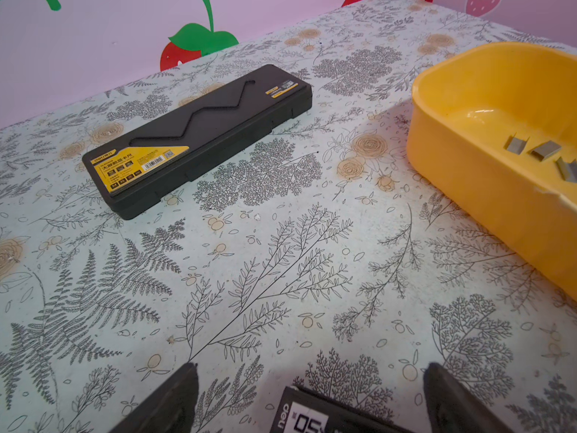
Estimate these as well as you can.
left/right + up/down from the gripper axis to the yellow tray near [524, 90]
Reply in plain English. 22.4 centimeters right and 9.6 centimeters up in the end effector's frame.
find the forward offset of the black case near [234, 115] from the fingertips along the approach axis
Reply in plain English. Something like 24.4 centimeters.
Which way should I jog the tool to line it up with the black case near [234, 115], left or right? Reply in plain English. Left, that's it.
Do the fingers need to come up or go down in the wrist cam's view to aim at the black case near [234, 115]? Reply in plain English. It has to go up to point at the black case near [234, 115].
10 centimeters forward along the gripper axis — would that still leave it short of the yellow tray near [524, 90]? Yep.
